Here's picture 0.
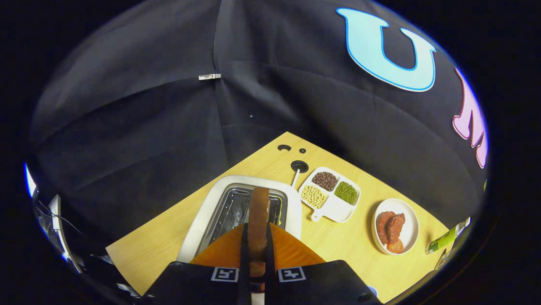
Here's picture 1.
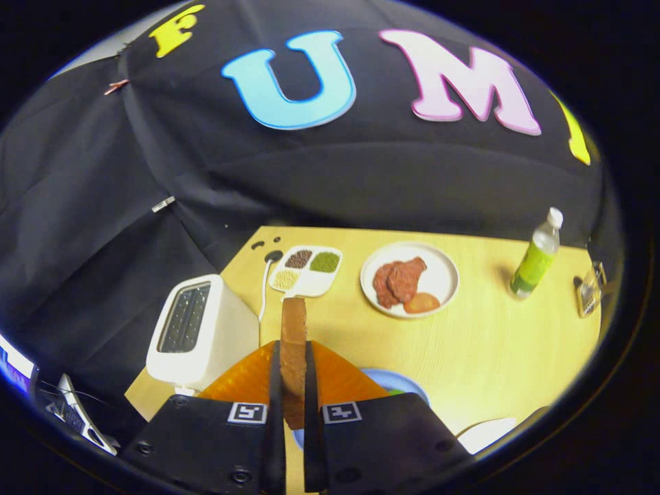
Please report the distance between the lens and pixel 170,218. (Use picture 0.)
29 centimetres

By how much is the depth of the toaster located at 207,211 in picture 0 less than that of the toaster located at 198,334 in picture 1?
8 centimetres

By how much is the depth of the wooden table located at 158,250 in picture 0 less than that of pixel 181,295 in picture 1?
11 centimetres

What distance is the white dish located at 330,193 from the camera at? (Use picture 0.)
37 centimetres

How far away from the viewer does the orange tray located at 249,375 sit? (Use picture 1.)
9 centimetres

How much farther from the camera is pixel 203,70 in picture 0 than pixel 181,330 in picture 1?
31 centimetres

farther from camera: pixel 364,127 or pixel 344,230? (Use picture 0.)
pixel 364,127

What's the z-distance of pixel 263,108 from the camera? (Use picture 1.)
47 centimetres

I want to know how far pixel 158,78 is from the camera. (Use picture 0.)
43 centimetres

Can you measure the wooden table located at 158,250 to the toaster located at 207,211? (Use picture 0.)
24 centimetres

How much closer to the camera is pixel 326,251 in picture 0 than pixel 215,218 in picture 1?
61 centimetres

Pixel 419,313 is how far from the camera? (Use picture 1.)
37 centimetres

